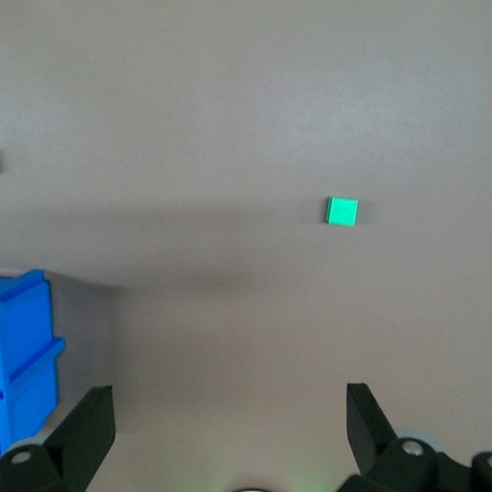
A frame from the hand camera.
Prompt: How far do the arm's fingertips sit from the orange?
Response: Can't see any orange

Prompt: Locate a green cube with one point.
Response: (341, 211)

